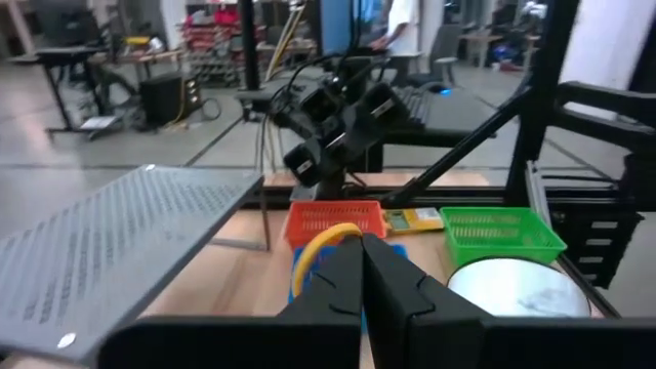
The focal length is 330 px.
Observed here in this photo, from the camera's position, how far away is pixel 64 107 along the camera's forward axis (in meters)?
3.830

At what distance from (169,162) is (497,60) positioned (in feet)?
14.793

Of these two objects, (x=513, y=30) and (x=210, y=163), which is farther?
(x=513, y=30)

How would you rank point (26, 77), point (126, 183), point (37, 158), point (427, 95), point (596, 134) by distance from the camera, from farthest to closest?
1. point (26, 77)
2. point (37, 158)
3. point (427, 95)
4. point (596, 134)
5. point (126, 183)

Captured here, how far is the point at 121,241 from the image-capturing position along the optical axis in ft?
1.159

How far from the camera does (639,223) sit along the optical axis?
625 millimetres

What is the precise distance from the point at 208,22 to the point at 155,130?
1.897m

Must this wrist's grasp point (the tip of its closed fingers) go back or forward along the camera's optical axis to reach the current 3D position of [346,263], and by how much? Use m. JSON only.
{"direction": "back", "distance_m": 0.029}

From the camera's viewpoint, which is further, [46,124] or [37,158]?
[46,124]

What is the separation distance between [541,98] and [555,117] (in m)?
0.196

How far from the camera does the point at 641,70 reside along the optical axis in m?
3.027

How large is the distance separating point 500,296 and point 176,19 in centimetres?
558.9

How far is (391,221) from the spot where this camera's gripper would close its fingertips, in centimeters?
51.3

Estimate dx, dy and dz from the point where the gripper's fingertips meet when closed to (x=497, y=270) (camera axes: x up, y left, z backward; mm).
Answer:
(-44, -116, -141)

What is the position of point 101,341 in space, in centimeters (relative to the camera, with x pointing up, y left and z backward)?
(-11.5, 17.1, -24.5)

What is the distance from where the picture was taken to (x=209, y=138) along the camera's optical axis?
3.797 m

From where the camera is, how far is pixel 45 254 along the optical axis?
33.3cm

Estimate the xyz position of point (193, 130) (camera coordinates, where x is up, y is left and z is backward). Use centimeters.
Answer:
(70.1, 170.0, -408.1)

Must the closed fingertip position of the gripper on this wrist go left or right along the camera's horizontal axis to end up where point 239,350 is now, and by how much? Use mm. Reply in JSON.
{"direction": "left", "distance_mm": 20}

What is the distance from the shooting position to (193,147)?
3601 mm

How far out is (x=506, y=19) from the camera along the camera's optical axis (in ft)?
14.826

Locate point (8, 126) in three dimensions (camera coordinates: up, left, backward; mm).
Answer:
(793, 4195, -4279)

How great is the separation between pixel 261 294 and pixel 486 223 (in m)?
0.382

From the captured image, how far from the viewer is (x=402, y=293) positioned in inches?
2.62

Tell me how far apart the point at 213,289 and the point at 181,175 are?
0.177 metres

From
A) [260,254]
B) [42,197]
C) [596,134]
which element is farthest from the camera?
[42,197]

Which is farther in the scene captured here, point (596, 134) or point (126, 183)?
point (596, 134)
